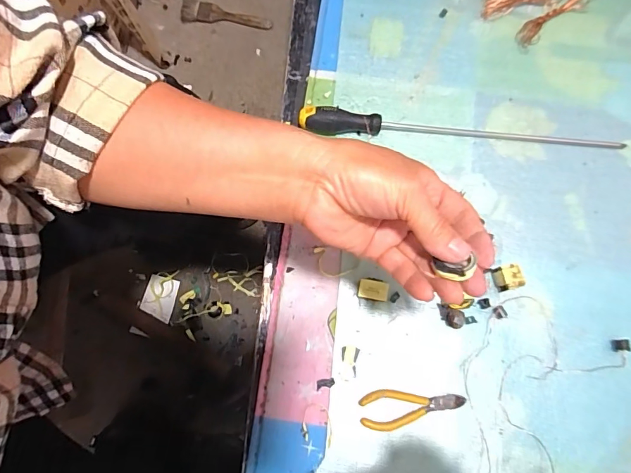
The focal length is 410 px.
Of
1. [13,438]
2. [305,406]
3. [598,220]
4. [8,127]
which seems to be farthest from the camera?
[13,438]

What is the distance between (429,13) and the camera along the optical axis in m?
0.54

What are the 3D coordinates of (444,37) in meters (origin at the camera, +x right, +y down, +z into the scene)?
(0.167, -0.258, 0.533)

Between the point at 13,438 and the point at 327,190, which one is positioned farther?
the point at 13,438

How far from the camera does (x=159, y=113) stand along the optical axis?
265mm

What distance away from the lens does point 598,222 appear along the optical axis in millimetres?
471

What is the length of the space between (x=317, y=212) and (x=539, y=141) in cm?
37.2

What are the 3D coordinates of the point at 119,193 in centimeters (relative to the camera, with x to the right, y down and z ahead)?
(-13.2, -2.9, 28.2)

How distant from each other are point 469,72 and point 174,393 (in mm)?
670

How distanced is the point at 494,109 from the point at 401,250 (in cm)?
31.8

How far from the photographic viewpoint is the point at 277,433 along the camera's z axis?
0.42m

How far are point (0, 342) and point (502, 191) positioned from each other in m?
0.48

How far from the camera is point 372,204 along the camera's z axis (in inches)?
9.73

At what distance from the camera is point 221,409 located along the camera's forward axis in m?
0.70

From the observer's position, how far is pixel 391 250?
28.9 centimetres

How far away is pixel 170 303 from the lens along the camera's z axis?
2.432 feet

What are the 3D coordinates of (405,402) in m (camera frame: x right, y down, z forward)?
(0.093, 0.170, 0.421)

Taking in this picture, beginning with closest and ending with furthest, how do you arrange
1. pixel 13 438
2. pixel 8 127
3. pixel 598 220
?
pixel 8 127, pixel 598 220, pixel 13 438

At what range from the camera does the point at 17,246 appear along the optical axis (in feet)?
0.90

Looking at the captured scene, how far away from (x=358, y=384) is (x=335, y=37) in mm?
423

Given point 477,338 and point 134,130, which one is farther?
point 477,338

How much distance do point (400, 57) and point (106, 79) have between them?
1.245ft
